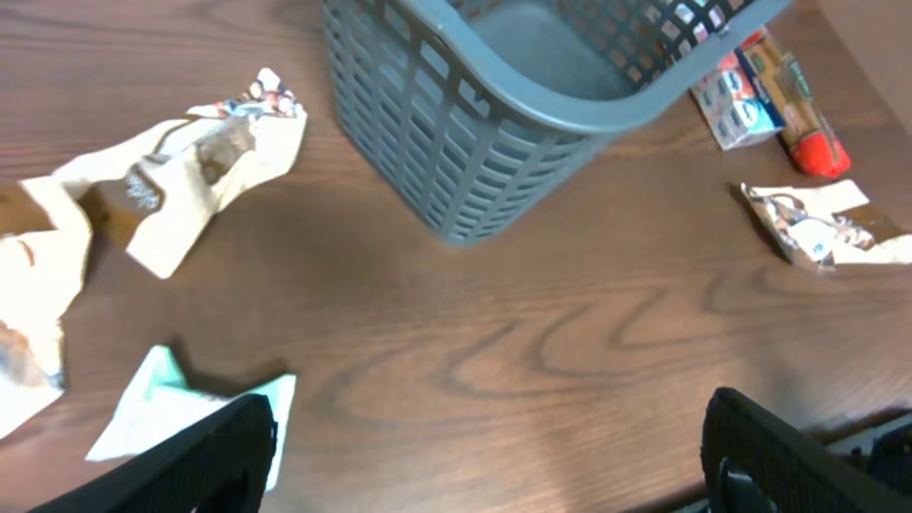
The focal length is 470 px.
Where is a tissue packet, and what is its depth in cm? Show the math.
Pixel: (46, 232)
Opposite edges: (45, 177), (45, 406)
Size in pixels = 406 - 177 = 229 px
True size ~ 17.2 cm
Depth = focal length * true size / size in pixels = 470 * 17.2 / 229 = 35.3 cm
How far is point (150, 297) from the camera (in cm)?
40.0
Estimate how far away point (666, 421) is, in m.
0.473
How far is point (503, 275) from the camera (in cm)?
49.2
